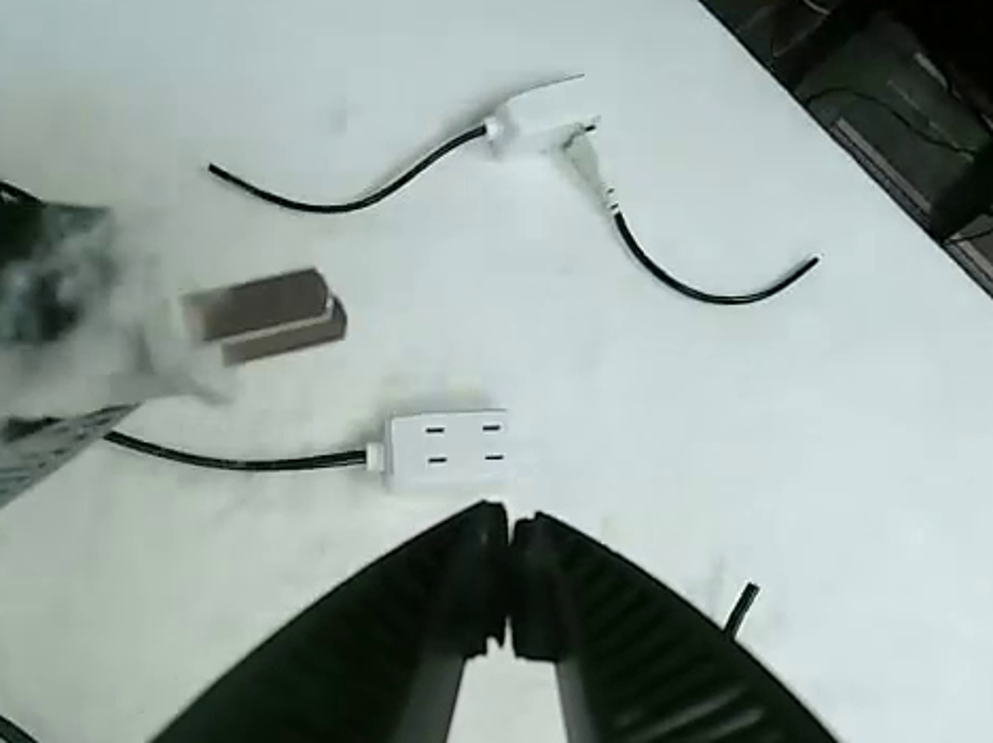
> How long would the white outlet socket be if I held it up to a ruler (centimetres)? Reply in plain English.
That's around 5.7cm.
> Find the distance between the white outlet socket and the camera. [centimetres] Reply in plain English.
I'd estimate 39.1cm.
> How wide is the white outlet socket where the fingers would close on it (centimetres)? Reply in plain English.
The white outlet socket: about 3.2cm.
